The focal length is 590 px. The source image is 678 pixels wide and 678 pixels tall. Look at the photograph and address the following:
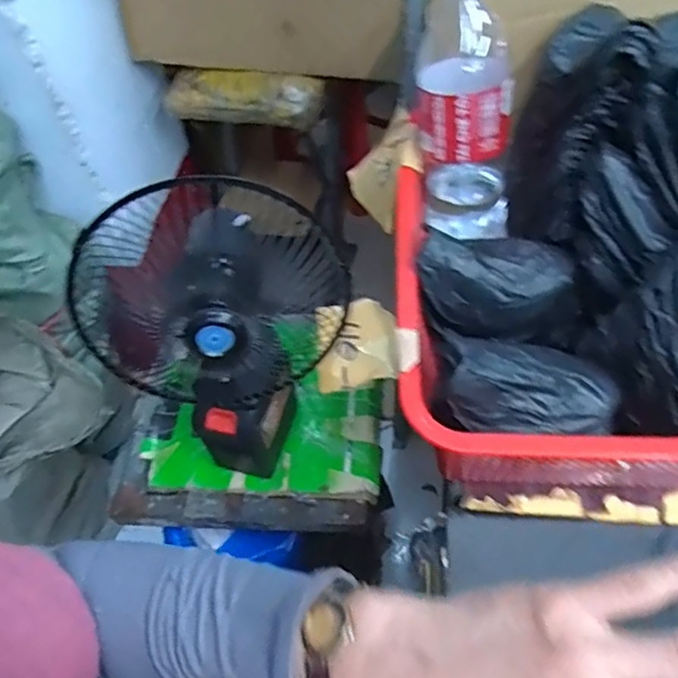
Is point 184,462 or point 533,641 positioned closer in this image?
point 533,641

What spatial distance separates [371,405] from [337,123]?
0.818m

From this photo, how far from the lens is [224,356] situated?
450 millimetres

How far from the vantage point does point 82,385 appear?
1.030 m

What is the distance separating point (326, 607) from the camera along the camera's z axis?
24.0 centimetres

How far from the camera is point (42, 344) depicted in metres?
1.035

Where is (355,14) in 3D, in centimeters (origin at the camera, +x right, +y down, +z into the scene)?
(3.1, -61.9, 113.1)

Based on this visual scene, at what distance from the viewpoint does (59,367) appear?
3.411 ft

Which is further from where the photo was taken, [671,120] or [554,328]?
[554,328]

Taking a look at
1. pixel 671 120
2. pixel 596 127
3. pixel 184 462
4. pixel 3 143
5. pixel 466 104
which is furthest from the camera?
pixel 3 143

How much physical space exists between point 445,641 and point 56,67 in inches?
41.95

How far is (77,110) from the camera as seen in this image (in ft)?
3.459

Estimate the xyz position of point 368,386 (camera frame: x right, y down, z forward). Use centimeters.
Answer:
(3.8, 6.1, 76.2)

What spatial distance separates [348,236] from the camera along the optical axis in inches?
71.74

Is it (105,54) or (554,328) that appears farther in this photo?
(105,54)

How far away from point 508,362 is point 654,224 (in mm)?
174

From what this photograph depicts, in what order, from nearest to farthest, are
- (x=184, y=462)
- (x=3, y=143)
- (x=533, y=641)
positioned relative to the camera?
(x=533, y=641) < (x=184, y=462) < (x=3, y=143)

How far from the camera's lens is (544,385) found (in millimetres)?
461

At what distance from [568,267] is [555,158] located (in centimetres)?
10.7

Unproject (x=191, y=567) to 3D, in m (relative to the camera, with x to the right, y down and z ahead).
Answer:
(-0.071, 0.109, 0.284)

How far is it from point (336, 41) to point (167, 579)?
1.131 metres

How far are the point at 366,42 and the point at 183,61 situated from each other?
1.187 ft

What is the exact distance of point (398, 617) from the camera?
0.232 m
